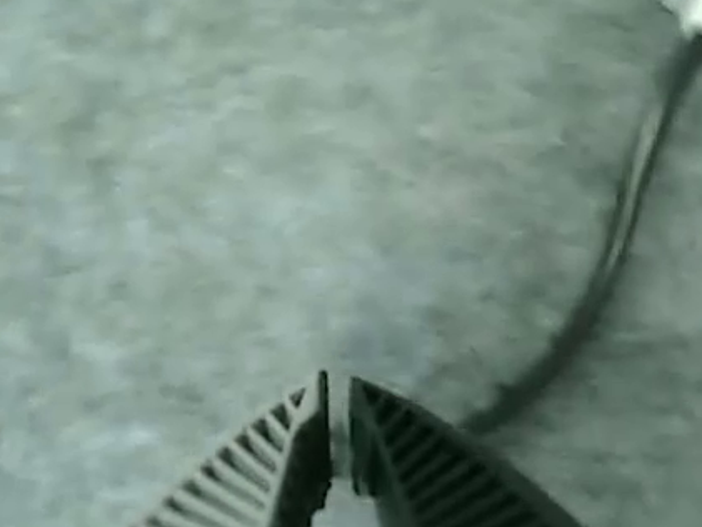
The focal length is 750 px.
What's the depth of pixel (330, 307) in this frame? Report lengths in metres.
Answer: Approximately 0.159 m.
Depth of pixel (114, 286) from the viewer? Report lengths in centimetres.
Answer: Approximately 16.2 cm.
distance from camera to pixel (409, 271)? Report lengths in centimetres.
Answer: Approximately 16.0 cm.
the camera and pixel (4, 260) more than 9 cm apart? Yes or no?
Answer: Yes.
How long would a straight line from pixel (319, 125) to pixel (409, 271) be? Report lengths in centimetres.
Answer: Approximately 3.8 cm.
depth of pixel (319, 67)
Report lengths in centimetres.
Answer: Approximately 16.9 cm.
